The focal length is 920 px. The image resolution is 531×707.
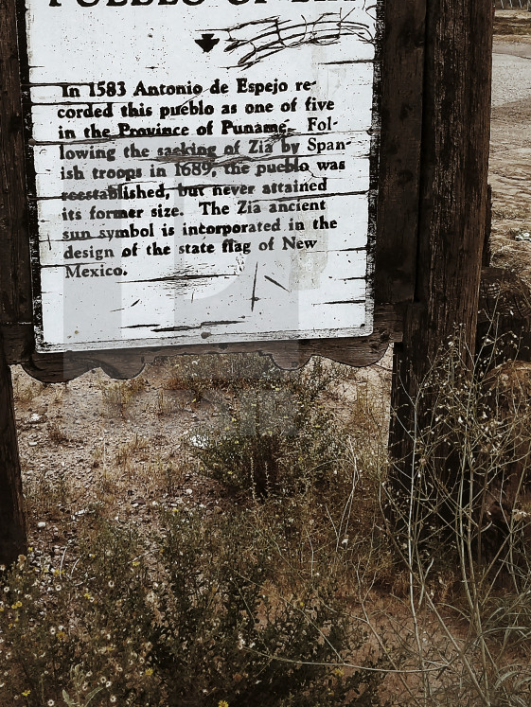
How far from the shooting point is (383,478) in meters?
3.48

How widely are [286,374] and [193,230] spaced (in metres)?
2.11

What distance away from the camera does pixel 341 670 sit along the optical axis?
2732mm

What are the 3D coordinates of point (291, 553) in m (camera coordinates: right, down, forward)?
(0.08, 0.69, 3.36)

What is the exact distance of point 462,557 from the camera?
2.21 m

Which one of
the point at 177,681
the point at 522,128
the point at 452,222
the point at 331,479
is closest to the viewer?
the point at 177,681

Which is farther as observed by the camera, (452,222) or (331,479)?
(331,479)

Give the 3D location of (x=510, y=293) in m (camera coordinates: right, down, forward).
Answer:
(0.95, -0.24, 3.72)

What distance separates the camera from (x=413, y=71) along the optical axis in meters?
2.94

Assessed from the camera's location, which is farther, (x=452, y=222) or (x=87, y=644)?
(x=452, y=222)

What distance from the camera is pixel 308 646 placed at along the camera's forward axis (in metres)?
2.63

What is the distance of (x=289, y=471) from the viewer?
151 inches

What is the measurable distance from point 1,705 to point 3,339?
3.50ft

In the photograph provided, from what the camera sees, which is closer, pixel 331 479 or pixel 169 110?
pixel 169 110

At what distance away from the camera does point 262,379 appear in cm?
468

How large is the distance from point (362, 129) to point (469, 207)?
48 centimetres

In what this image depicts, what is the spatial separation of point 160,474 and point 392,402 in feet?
3.78

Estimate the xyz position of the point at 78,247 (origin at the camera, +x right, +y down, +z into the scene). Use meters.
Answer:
(-0.60, -0.34, 2.88)

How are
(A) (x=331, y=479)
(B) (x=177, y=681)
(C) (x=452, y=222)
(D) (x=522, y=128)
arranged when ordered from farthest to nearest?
(D) (x=522, y=128)
(A) (x=331, y=479)
(C) (x=452, y=222)
(B) (x=177, y=681)

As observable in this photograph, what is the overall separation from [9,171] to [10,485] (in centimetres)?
106

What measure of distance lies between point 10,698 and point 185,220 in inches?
56.9

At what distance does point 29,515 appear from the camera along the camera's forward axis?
3703 millimetres

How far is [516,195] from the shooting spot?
9.06 m
